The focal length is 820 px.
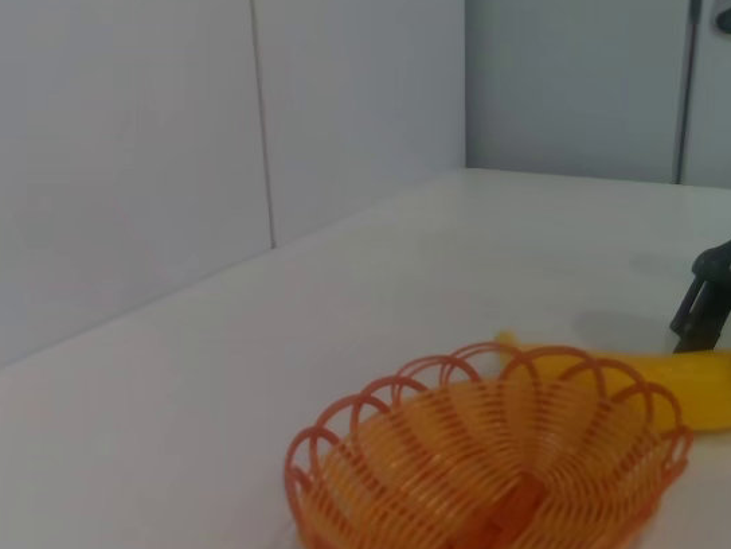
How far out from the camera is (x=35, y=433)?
17.11 inches

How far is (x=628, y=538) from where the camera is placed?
27.2 centimetres

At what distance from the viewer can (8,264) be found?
0.504 meters

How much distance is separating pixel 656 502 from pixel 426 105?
67.6 centimetres

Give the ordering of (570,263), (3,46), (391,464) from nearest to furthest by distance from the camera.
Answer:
1. (391,464)
2. (3,46)
3. (570,263)

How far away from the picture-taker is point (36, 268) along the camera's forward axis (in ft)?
1.710

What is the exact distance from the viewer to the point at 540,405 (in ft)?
1.192

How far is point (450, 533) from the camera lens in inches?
12.57

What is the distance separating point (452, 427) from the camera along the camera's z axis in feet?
1.152

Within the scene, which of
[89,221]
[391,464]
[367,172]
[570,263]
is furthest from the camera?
[367,172]

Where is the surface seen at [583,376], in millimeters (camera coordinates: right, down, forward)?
(99, 46, 373)

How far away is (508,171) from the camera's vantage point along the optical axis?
993 mm

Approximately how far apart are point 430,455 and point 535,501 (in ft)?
0.150

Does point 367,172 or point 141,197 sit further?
point 367,172

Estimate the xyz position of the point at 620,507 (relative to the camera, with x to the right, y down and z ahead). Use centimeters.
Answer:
(9.6, 8.8, 31.3)

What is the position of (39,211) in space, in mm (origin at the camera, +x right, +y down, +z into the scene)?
(-204, -39, 516)

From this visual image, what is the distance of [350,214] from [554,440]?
490 mm

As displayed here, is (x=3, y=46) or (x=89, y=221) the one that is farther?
(x=89, y=221)

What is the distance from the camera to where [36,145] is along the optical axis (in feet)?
1.656

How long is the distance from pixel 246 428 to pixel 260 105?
330mm

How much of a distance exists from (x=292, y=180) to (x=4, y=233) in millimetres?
281

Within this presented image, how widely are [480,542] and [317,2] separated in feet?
1.740

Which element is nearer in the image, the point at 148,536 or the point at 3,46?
the point at 148,536
